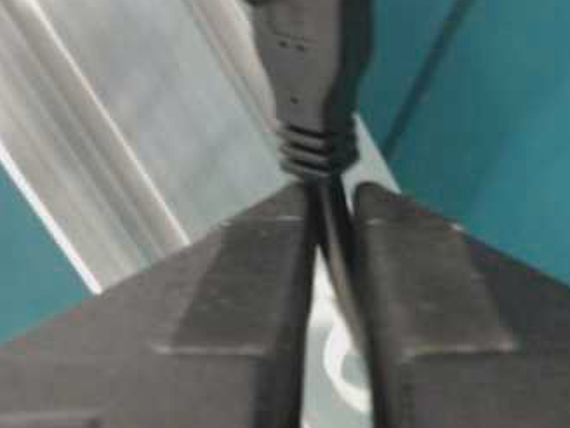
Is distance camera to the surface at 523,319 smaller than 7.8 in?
Yes.

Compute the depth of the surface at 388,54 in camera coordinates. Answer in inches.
9.6

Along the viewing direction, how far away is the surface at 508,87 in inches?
10.1

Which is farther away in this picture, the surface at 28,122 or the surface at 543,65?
surface at 543,65

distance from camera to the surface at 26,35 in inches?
7.4

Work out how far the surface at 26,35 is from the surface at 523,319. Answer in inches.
4.8

